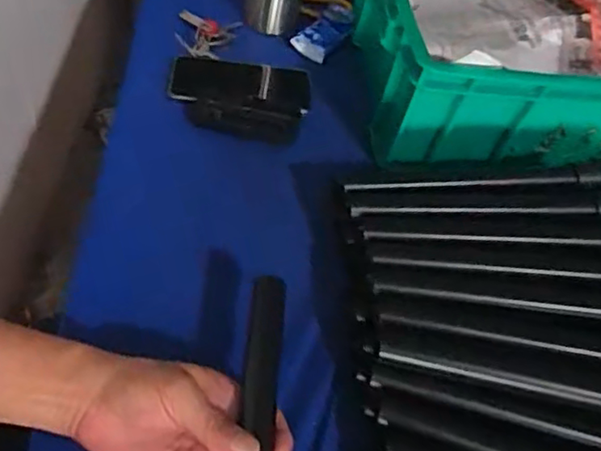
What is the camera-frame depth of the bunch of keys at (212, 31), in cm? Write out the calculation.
Opposite edges: (179, 13), (240, 26)
True span across the view ≈ 7.9 cm
Span in the image = √((240 - 179)² + (26 - 13)²) = 62 px
Focal length ≈ 610 px
Distance = focal length × true span / span in the image = 610 × 7.9 / 62 = 77.7 cm
